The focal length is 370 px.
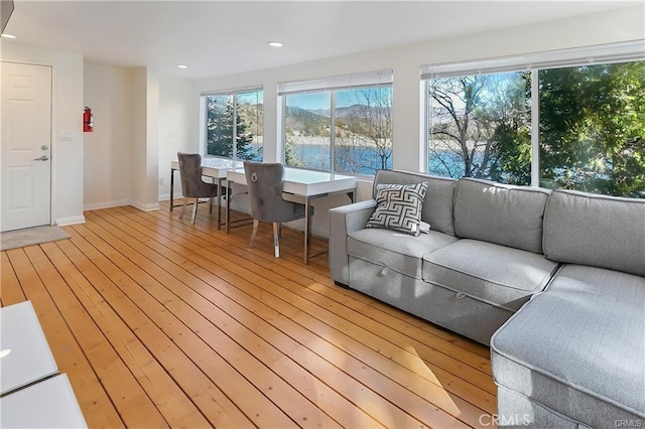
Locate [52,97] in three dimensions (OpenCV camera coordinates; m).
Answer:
(-3.45, -1.50, 4.77)

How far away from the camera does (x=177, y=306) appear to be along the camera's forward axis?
9.14 feet

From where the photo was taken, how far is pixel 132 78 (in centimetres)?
611

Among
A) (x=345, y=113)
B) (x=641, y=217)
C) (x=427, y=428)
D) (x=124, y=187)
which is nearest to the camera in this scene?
(x=427, y=428)

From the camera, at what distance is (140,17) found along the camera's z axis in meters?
3.18

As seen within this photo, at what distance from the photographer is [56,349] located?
2.20 m

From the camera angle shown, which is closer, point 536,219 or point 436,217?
point 536,219

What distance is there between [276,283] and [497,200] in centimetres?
191

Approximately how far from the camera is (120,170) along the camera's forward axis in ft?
20.3

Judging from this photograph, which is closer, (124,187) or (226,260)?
(226,260)

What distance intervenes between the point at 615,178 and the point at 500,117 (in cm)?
101

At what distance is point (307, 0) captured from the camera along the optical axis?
2.63m

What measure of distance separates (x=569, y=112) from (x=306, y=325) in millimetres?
2627

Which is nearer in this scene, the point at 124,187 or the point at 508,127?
the point at 508,127

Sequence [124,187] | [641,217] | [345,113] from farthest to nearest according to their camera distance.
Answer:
[124,187], [345,113], [641,217]

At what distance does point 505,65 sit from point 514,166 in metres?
0.86

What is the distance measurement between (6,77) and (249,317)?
4367 mm

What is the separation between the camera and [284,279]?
11.0 ft

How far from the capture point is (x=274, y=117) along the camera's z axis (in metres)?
5.22

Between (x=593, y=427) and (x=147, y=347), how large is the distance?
222 cm

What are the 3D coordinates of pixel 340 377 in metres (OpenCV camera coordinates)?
(0.10, 0.88, 2.01)

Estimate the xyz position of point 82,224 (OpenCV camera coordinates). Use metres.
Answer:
(-3.31, 0.13, 5.12)

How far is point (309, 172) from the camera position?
182 inches
